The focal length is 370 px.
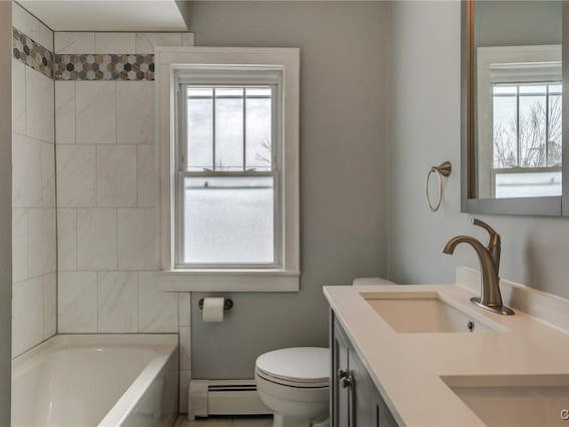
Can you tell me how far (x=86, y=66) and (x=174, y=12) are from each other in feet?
2.20

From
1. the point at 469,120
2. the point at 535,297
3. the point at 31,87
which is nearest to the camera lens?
the point at 535,297

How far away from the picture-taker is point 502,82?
115cm

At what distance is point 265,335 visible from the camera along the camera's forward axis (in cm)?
224

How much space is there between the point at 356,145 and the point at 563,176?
143cm

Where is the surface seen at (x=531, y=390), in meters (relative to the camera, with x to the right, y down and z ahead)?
(0.43, 0.31, 0.65)

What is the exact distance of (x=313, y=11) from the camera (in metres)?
2.24

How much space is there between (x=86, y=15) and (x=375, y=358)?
2.28 metres

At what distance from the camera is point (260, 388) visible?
1.79 metres

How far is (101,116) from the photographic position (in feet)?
7.30

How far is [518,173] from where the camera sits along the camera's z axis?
1.07m

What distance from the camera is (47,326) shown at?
216 cm

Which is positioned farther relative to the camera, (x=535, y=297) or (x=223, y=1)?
(x=223, y=1)

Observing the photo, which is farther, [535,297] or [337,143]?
[337,143]

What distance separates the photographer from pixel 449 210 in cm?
150

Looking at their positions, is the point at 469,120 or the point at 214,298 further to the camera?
the point at 214,298

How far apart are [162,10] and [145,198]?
3.43ft

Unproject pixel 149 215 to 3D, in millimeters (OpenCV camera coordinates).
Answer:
(-816, 9, 2247)

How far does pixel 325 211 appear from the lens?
7.42 ft

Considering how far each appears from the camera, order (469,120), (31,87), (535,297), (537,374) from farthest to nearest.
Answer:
(31,87) → (469,120) → (535,297) → (537,374)

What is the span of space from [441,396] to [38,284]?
2211mm

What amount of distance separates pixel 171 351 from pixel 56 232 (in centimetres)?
100

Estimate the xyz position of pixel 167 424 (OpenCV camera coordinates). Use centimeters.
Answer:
(-63, 113, 200)
